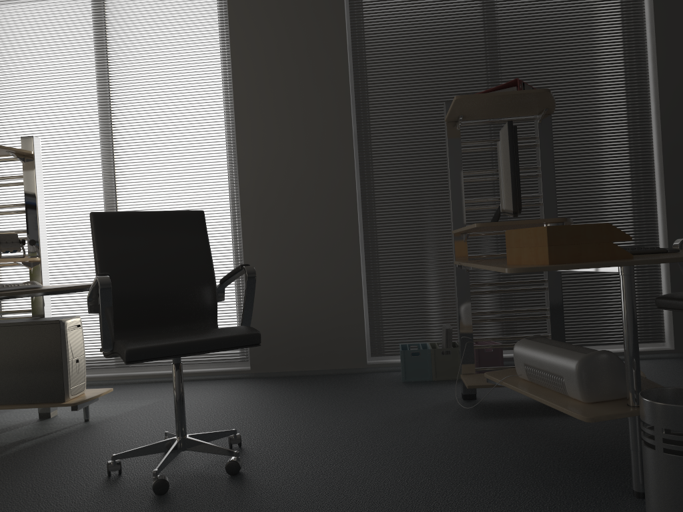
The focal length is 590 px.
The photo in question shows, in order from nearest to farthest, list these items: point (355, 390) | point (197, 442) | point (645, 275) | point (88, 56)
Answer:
1. point (197, 442)
2. point (355, 390)
3. point (645, 275)
4. point (88, 56)

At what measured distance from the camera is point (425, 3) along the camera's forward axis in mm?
4013

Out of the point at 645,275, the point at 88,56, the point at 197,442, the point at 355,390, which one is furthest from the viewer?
the point at 88,56

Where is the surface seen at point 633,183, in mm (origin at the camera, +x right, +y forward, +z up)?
(1933, 3918, 479)

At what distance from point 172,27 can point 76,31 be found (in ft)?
2.29

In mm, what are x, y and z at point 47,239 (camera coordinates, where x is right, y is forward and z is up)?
(-2095, 4218, 117)

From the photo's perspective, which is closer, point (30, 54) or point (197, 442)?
point (197, 442)

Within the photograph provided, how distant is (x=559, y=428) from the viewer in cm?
253

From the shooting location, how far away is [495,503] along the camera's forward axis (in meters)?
1.83

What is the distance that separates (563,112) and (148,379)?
3353 millimetres

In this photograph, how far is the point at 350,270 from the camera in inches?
157

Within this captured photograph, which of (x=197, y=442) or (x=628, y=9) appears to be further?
(x=628, y=9)

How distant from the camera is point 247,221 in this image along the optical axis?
4.05m

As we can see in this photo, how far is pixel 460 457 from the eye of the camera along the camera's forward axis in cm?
226

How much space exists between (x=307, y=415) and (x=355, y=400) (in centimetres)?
36

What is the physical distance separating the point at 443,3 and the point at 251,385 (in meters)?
2.85

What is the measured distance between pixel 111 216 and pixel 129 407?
139 centimetres

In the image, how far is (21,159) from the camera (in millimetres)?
3241

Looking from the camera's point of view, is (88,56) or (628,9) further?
(88,56)

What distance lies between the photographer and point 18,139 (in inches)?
172

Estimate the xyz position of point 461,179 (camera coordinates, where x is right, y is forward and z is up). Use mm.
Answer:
(626, 3092, 403)

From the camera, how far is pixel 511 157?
2430 mm

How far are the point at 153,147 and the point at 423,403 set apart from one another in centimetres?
256
